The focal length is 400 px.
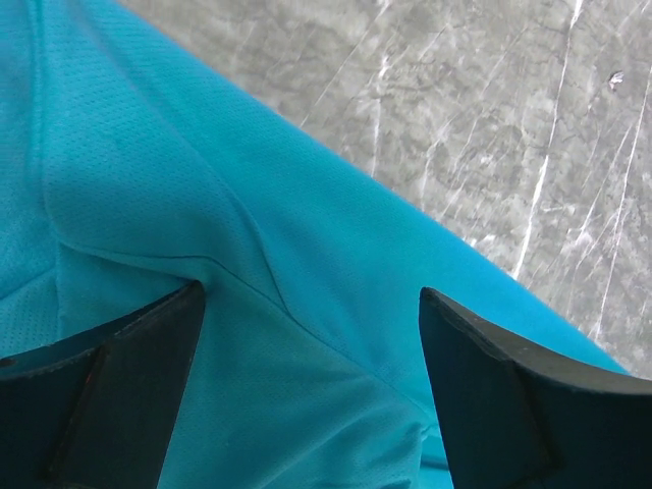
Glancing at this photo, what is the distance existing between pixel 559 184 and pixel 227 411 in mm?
238

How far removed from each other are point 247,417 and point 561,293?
225mm

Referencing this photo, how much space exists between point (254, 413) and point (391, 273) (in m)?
0.086

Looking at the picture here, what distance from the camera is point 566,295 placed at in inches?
10.79

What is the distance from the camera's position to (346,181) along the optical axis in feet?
0.571

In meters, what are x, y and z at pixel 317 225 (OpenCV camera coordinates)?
(-0.003, -0.009, 0.169)

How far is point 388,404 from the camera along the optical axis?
0.191m

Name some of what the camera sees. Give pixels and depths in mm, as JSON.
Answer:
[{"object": "teal cloth", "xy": [205, 183], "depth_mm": 147}]

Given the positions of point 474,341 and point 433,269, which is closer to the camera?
point 474,341

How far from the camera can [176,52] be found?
0.139m

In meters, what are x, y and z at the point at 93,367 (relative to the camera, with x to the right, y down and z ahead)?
(-0.048, 0.025, 0.081)

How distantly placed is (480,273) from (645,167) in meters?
0.192

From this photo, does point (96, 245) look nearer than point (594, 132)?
Yes

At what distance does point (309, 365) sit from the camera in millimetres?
173

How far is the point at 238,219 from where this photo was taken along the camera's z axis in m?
0.154

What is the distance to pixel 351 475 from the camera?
187 millimetres

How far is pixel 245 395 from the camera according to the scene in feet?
0.532
